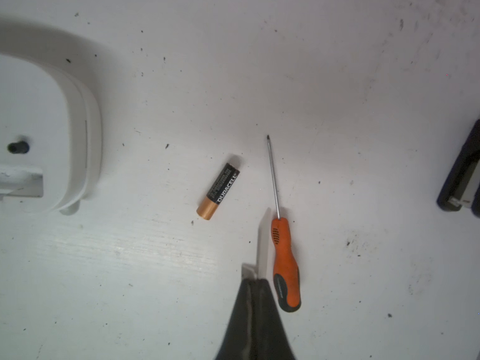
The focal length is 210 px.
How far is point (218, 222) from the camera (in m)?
0.197
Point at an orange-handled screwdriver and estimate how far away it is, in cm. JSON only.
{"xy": [287, 282], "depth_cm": 19.1}
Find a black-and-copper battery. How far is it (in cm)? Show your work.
Location: (230, 173)
Endpoints: (201, 217), (234, 167)
Apparent size = √((234 − 201)² + (217 − 167)²) = 60 px
Physical size ≈ 4.8 cm
Distance from the camera = focal length × physical size / apparent size = 210 × 4.8 / 60 = 16.8 cm
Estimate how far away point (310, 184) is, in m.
0.215
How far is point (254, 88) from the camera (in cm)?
18.8
